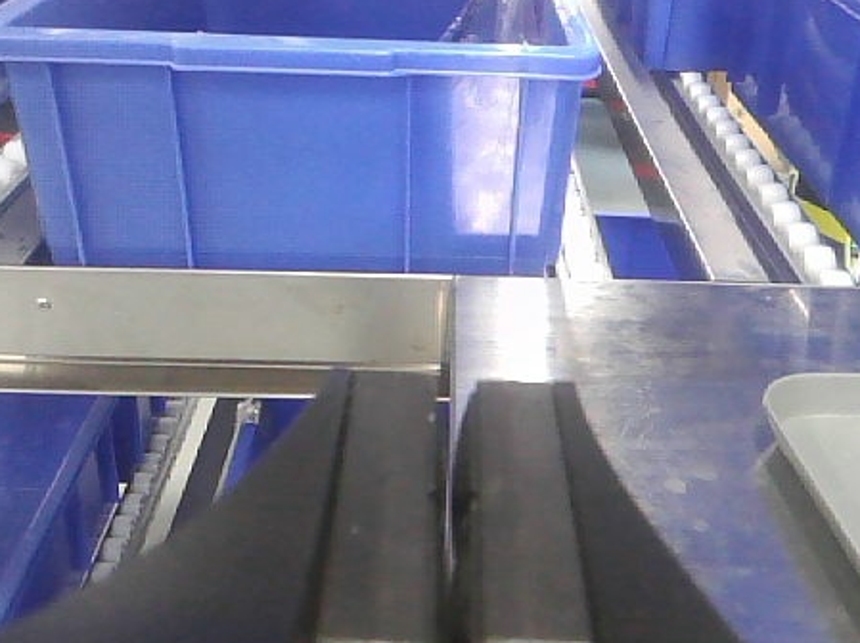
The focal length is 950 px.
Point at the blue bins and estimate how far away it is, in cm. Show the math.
Pixel: (282, 133)
Endpoints: (11, 75), (579, 91)
Apparent size = √((579 - 11)² + (91 - 75)²) = 568 px
True size ≈ 31.8 cm
Depth = focal length × true size / apparent size = 950 × 31.8 / 568 = 53.2 cm
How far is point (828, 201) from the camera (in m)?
0.717
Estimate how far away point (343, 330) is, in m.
0.588
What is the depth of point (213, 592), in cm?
7.2
